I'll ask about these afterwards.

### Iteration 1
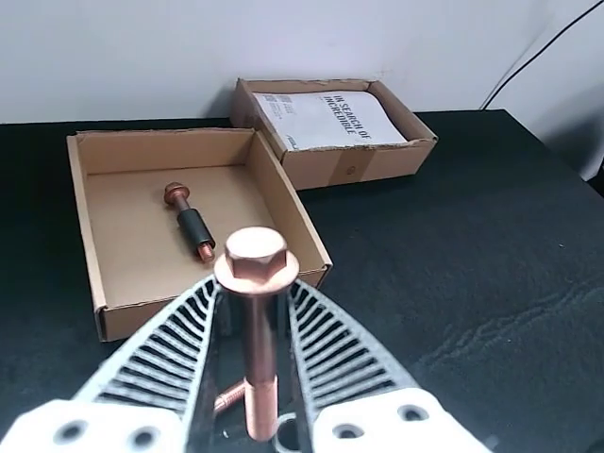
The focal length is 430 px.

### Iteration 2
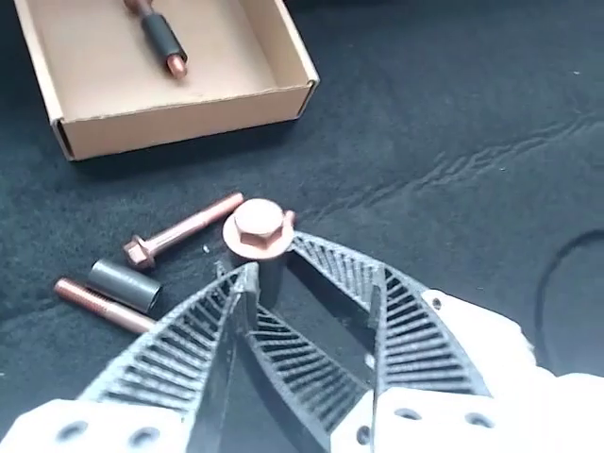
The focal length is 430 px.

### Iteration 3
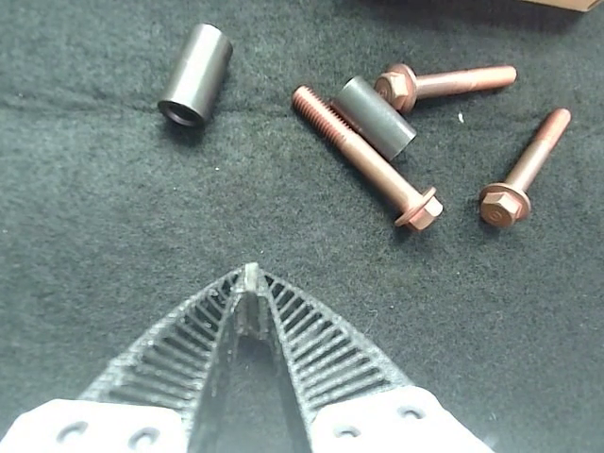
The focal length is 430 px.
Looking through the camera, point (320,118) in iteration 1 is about 476 mm away.
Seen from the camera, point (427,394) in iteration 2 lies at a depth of 79 mm.
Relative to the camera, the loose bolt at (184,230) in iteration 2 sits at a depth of 235 mm.
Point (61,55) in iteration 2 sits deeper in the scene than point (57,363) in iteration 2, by 49 mm.
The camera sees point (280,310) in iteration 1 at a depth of 118 mm.
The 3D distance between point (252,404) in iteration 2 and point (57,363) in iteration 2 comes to 97 mm.
